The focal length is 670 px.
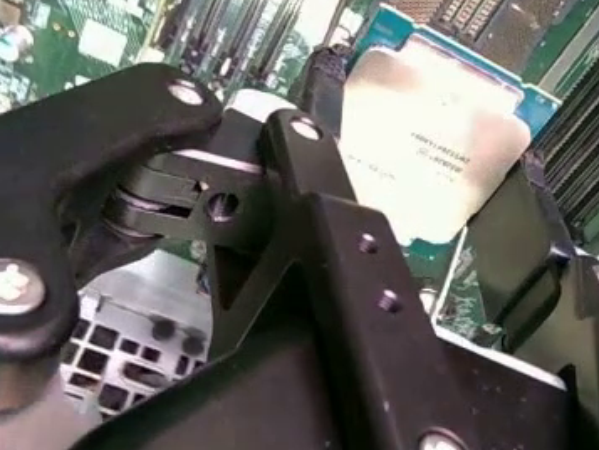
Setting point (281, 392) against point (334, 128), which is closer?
point (281, 392)

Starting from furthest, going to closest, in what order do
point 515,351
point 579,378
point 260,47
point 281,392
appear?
point 260,47
point 515,351
point 579,378
point 281,392

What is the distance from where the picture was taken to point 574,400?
0.089m

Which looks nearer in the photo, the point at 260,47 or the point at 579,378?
the point at 579,378

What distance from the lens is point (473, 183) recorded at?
0.149 metres

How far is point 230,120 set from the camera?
117 mm

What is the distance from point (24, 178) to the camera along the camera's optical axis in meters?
0.077

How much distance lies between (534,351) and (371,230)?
43mm

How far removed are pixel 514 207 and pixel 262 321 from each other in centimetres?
7.0

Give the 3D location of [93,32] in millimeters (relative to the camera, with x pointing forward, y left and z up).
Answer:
(212, 64, 60)

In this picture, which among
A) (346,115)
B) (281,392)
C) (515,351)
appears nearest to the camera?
(281,392)

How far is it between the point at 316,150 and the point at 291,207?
15mm

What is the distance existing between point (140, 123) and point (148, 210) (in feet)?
0.050

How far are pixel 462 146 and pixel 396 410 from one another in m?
0.090

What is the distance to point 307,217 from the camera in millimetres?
88

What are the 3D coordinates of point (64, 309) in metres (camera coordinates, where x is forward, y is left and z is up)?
(0.066, 0.022, -0.008)

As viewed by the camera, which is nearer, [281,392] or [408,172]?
[281,392]

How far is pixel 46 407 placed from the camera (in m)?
0.068

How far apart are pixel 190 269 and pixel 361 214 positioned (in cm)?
20.9

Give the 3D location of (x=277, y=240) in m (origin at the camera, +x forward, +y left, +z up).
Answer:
(0.096, 0.003, -0.002)

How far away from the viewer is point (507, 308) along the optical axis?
0.426ft

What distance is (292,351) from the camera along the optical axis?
75 mm

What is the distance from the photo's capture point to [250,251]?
113 millimetres
